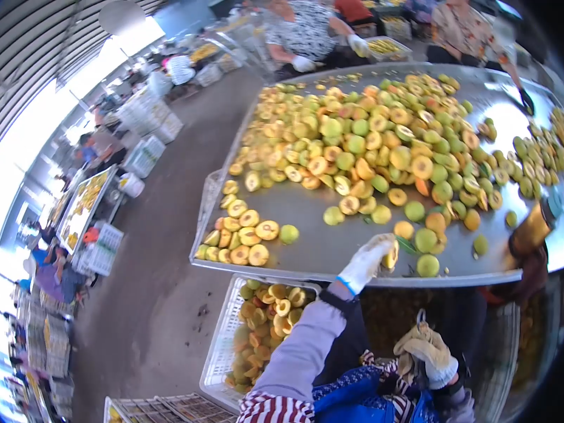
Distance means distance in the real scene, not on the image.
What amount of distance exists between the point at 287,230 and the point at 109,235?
80.05 inches

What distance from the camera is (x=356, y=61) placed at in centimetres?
109.3

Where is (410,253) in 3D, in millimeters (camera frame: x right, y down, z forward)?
(348, 110, 497)

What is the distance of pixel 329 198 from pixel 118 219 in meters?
2.650

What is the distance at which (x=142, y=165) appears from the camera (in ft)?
7.083

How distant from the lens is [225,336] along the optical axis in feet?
2.476

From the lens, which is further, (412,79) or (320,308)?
(412,79)

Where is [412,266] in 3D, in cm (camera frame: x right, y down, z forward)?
(34.3, 14.2, 47.7)

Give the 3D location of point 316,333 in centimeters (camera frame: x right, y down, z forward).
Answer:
(6.3, 20.9, 32.7)

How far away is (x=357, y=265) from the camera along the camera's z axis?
14.96 inches

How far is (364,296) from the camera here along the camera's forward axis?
753 mm

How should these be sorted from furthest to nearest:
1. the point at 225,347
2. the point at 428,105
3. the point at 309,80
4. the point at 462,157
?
the point at 309,80, the point at 225,347, the point at 428,105, the point at 462,157

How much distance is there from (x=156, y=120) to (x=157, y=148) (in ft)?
1.250

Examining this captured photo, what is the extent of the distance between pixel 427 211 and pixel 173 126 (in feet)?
9.588

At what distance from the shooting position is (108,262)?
1661 millimetres

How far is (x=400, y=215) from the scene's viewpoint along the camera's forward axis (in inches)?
22.13

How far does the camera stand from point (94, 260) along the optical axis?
1.509 metres

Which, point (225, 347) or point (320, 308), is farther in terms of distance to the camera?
point (225, 347)

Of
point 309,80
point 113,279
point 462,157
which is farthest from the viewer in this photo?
point 113,279

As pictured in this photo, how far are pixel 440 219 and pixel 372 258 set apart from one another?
0.285 meters

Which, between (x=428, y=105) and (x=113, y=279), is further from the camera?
(x=113, y=279)

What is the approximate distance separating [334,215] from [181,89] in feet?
15.791

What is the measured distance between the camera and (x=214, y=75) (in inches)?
126.43
